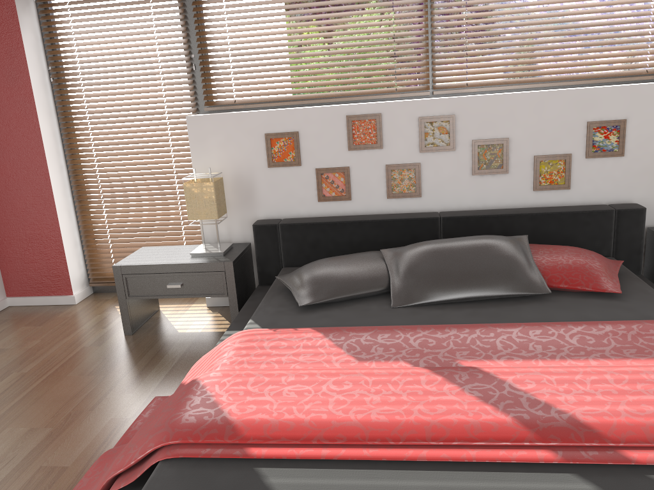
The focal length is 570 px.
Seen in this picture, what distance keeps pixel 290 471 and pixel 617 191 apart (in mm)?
2566

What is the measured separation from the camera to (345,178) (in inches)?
131

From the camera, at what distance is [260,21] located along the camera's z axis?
3429mm

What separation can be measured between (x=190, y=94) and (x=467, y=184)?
1.81m

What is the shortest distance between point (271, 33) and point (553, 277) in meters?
2.15

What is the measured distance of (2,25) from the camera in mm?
3437

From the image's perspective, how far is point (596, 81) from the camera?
328 centimetres

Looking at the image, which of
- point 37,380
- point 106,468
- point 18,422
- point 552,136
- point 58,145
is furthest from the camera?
point 58,145

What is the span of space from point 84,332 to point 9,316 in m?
0.73

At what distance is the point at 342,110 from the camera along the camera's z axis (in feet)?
10.6

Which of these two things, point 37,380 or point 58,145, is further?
point 58,145

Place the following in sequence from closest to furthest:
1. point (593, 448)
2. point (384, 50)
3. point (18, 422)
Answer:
point (593, 448) < point (18, 422) < point (384, 50)

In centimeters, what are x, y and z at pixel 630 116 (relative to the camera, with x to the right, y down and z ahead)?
(164, -70, 306)

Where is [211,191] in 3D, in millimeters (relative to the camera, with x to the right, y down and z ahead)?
(-640, -296, 3143)

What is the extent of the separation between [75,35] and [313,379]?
296 cm

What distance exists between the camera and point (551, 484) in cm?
139

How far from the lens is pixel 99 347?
10.3 ft

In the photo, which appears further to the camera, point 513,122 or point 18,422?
point 513,122

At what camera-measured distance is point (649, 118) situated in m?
3.05

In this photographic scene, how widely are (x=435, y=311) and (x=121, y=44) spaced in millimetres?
2594

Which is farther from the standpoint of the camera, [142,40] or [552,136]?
[142,40]

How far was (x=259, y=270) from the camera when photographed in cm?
335

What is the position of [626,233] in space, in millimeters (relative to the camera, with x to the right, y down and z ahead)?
(1609, -60, 3046)
